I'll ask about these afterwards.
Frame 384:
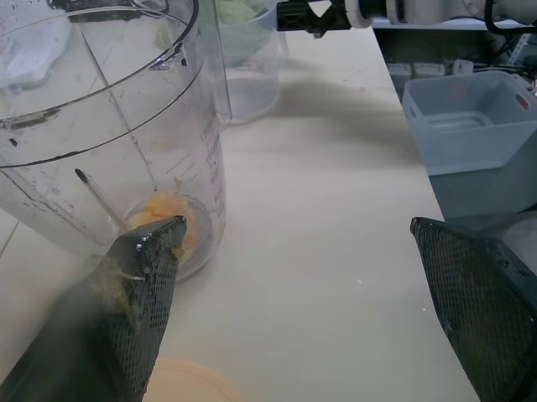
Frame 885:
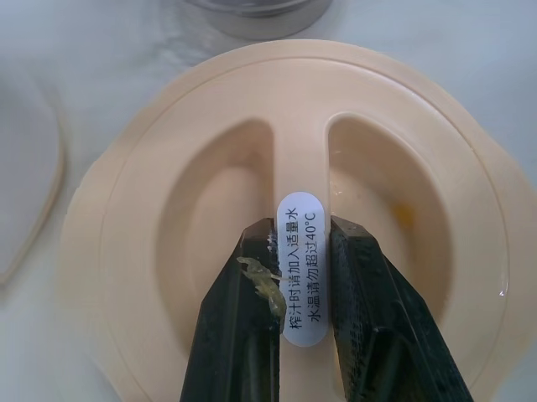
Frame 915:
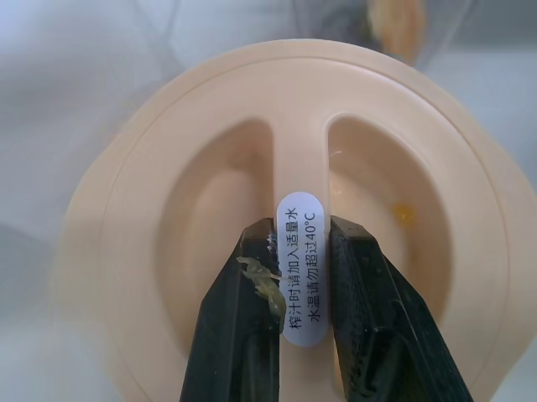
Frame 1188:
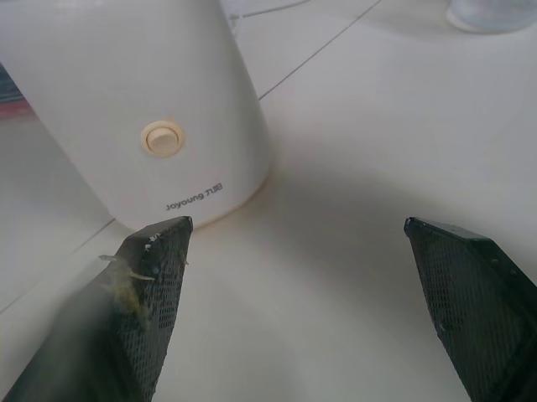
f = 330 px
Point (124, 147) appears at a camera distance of 18 cm.
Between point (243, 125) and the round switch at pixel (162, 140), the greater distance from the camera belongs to point (243, 125).
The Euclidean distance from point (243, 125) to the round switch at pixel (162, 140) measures 5 cm.
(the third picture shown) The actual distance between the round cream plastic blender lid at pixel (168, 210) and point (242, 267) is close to 4 cm.
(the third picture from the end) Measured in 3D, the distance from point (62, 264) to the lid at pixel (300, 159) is 8 cm.
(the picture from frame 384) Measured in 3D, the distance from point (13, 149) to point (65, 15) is 11 cm.
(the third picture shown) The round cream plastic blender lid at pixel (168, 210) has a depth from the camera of 11 cm.
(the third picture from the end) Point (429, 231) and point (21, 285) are 16 cm apart.
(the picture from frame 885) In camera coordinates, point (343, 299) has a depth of 8 cm.
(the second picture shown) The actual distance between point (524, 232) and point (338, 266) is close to 7 cm.
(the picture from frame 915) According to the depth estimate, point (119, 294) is 10 cm from the camera.
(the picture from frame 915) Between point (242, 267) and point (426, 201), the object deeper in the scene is point (426, 201).
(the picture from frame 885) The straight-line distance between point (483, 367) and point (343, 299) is 5 cm.
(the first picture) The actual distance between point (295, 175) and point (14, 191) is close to 23 cm.
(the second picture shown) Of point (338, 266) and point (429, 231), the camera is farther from point (429, 231).
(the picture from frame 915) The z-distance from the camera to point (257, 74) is 11 cm.
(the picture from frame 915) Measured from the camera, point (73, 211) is 10 cm away.
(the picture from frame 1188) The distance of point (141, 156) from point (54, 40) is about 7 cm.
